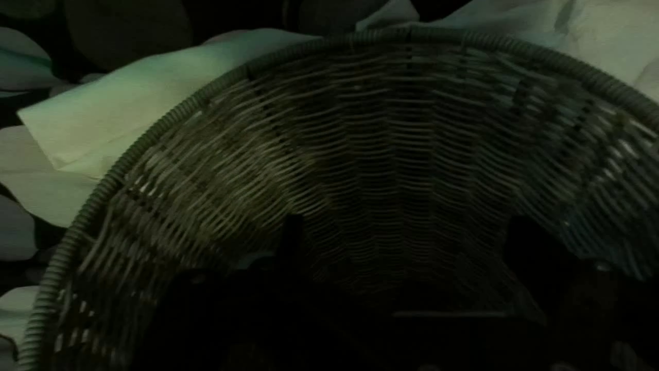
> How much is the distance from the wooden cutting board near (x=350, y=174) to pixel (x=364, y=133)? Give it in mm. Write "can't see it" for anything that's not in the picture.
can't see it
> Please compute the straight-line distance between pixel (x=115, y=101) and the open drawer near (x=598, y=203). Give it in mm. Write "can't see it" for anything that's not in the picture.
can't see it
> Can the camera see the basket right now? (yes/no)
Yes.
